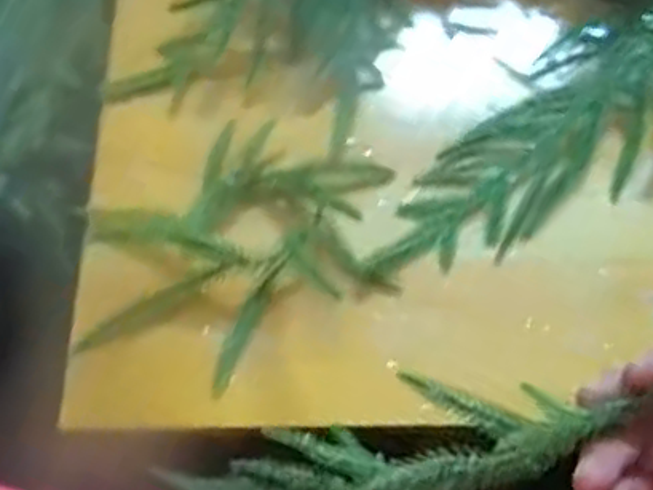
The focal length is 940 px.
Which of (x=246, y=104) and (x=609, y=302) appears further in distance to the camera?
(x=246, y=104)

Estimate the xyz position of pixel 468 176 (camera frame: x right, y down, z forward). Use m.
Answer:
(0.072, -0.035, 0.470)

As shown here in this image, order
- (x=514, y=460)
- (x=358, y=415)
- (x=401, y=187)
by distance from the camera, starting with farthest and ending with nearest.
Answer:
1. (x=401, y=187)
2. (x=358, y=415)
3. (x=514, y=460)

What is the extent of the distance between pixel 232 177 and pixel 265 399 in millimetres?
112

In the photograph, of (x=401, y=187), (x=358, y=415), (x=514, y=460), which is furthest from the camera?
(x=401, y=187)

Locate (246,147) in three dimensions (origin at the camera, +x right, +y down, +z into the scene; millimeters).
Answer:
(-40, -49, 467)

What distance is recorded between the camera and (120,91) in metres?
0.503

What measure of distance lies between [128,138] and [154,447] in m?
0.159

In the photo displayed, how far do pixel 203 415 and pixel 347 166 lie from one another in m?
0.145

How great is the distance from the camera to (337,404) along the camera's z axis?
1.423 ft

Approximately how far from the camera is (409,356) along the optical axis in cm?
44.3

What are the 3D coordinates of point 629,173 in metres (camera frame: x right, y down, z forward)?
(0.156, -0.037, 0.476)

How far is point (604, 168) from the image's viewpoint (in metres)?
0.477

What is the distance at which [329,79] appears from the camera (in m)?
0.494

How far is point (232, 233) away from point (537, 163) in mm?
158

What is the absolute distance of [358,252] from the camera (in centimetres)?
45.2

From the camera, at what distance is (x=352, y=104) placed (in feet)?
1.622

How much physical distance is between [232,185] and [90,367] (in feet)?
0.360

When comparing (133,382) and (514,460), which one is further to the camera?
(133,382)

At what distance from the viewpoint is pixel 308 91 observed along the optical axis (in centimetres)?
49.5

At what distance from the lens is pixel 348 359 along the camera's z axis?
44.3 cm

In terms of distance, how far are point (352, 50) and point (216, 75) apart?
0.242ft

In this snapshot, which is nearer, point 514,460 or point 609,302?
point 514,460
